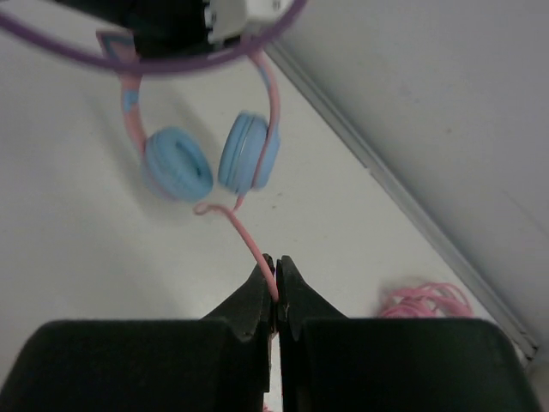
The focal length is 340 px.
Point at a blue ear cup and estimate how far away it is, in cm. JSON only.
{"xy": [176, 165], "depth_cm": 36.2}
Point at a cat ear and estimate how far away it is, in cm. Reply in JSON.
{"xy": [117, 45], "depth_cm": 33.1}
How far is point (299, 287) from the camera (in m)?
0.102
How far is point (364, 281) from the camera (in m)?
0.606
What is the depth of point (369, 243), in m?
0.633
